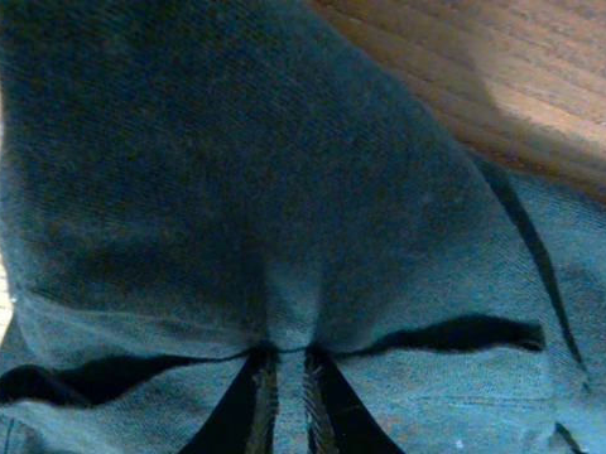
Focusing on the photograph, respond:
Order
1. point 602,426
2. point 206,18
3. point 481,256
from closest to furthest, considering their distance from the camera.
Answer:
point 206,18, point 481,256, point 602,426

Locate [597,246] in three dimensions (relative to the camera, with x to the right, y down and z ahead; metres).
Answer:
(0.067, 0.004, 0.095)

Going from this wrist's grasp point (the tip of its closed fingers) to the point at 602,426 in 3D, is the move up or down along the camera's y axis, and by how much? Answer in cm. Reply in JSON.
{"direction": "down", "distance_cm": 2.6}

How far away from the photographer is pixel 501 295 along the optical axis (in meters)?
0.09

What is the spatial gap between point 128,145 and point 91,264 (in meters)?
0.03

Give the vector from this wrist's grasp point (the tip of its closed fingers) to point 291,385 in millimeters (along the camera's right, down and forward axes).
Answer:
(1, 6, 8)

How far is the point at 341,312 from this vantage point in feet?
0.31

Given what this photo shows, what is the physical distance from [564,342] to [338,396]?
69 mm

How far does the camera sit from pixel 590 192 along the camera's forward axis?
0.10 meters

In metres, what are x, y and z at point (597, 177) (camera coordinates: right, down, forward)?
(0.067, -0.011, 0.095)

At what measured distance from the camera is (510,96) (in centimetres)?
8.4

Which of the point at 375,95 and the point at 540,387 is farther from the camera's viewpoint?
the point at 540,387

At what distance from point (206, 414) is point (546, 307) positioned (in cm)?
8.8

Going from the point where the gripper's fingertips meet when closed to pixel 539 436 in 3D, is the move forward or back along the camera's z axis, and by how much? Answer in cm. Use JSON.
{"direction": "forward", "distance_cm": 3.2}

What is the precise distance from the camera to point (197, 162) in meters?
0.07

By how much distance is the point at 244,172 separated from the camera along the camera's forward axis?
0.08 m

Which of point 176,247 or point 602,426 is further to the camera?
point 602,426

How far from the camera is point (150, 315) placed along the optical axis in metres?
0.08

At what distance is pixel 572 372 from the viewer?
108 mm

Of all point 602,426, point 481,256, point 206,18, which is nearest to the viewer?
point 206,18

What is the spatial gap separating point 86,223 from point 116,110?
0.02 meters

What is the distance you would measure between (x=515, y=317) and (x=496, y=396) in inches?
1.01

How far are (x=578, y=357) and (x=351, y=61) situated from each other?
96 millimetres

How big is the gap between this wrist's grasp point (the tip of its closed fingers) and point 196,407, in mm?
28

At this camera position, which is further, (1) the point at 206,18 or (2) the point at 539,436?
(2) the point at 539,436

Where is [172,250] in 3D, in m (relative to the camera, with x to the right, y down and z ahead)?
(-0.026, 0.005, 0.081)

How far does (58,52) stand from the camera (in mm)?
64
